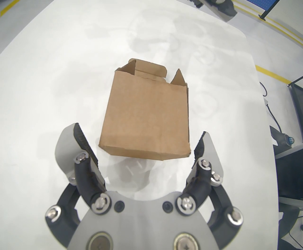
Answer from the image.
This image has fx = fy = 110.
- In this picture, how far from the camera is the table at pixel (x=47, y=71)? (in metres)
- Approximately 0.188 metres.
- Is distance camera to the carton at pixel (x=147, y=118) smaller than 0.06 metres?
- No.
- The carton at pixel (x=147, y=118) to the table at pixel (x=47, y=71), how far? (in metres)
- It's about 0.212 metres.
- Of the surface at (x=83, y=26) and the surface at (x=129, y=113), which one is farther from the camera?
- The surface at (x=83, y=26) is deeper.
- Which is closer to where the photo was taken from, the surface at (x=78, y=21) or the surface at (x=108, y=131)?
- The surface at (x=108, y=131), by the look of it.
